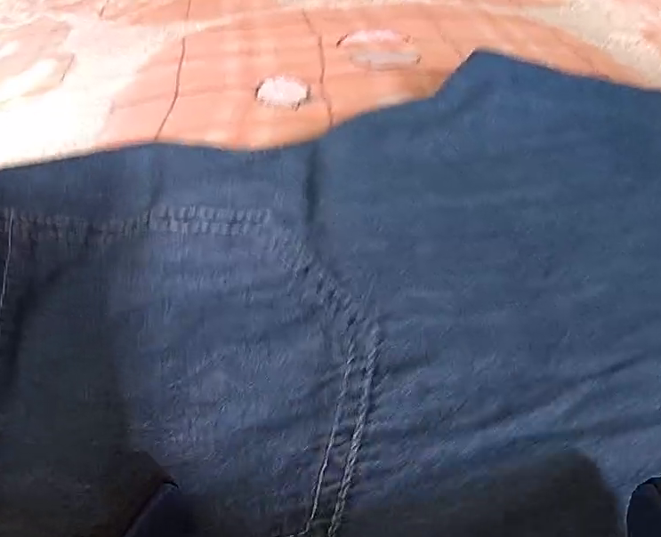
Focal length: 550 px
The camera sees the surface at (68,421) at a depth of 0.112 m.
From the camera's viewpoint, the closer of the surface at (386,145) and the surface at (466,413) is the surface at (466,413).
From the camera's viewpoint, the closer of the surface at (442,12) and the surface at (129,436) is the surface at (129,436).
The depth of the surface at (526,286) is 0.145 m.
From where the picture was taken, the surface at (35,12) is about 0.423 m away.
Between the surface at (386,145) and the surface at (466,413), the distance is 0.099 m.
